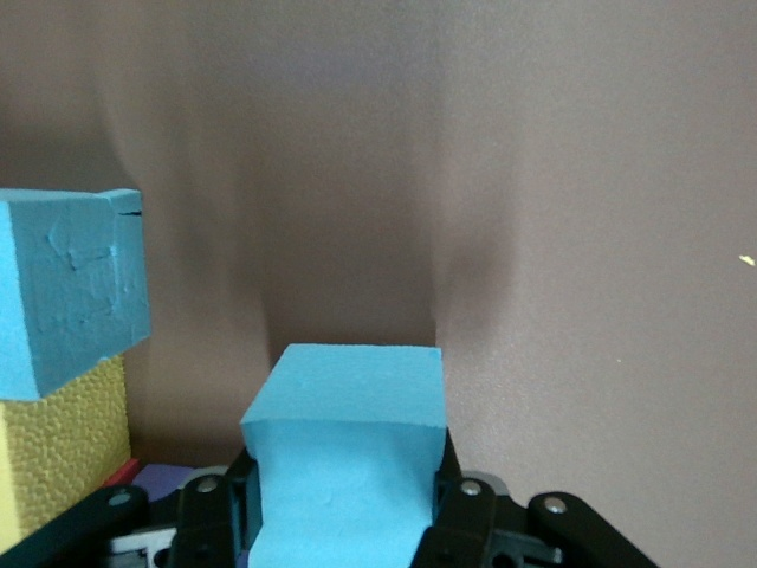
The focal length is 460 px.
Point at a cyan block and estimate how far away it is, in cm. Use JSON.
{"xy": [75, 307], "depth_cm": 14.6}
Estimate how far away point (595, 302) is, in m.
0.177
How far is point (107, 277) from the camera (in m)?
0.162
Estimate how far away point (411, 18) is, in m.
0.158
